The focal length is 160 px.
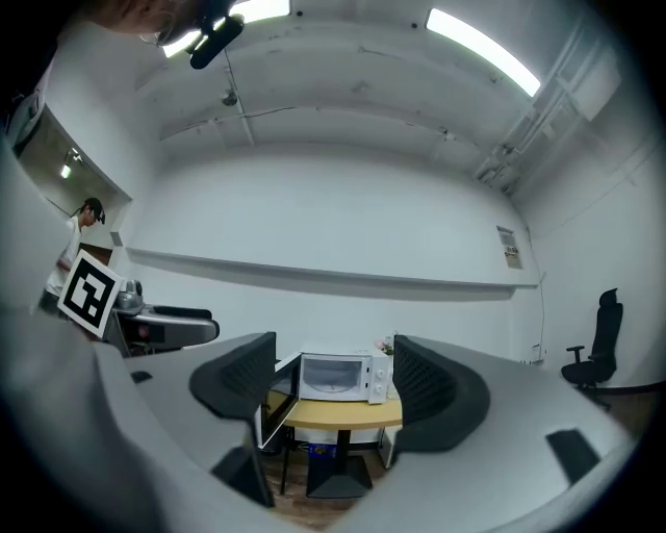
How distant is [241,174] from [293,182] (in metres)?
0.658

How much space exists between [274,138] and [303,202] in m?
1.191

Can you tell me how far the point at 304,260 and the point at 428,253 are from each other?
1024 millimetres

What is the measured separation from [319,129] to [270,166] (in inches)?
29.15

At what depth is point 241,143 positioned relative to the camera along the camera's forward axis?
162.5 cm

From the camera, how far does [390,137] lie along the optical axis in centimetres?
152.5

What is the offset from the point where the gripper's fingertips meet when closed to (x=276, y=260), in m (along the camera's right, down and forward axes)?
(-0.416, -0.067, 1.031)

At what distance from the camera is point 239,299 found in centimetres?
118.1

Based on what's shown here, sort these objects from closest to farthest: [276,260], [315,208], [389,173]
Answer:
[276,260]
[315,208]
[389,173]

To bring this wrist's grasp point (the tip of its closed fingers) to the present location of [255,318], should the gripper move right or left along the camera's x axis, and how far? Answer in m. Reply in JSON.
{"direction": "left", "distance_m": 0.608}

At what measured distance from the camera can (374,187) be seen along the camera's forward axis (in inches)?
56.46

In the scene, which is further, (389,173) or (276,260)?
(389,173)

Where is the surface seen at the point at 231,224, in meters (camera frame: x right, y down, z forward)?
(-0.904, -0.342, 1.241)

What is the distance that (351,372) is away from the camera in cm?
82.2

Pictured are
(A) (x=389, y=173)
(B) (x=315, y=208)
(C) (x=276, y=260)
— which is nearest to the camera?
(C) (x=276, y=260)

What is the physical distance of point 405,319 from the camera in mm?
1173

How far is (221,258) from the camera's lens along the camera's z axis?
112.7cm

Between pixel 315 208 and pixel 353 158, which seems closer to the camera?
pixel 315 208

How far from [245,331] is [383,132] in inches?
97.42

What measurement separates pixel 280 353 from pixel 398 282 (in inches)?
43.51

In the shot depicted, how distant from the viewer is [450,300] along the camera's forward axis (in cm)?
123.0

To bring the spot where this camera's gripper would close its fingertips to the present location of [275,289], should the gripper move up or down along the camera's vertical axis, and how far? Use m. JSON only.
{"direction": "down", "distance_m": 0.169}

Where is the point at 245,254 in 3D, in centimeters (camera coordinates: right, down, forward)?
(-69.3, -6.4, 114.7)

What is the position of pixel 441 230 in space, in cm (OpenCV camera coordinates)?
(103.7, -30.5, 130.2)

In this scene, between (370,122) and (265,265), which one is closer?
(265,265)

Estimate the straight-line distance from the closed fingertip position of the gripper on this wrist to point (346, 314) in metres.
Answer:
1.132

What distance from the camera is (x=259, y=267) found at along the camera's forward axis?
1.169 meters
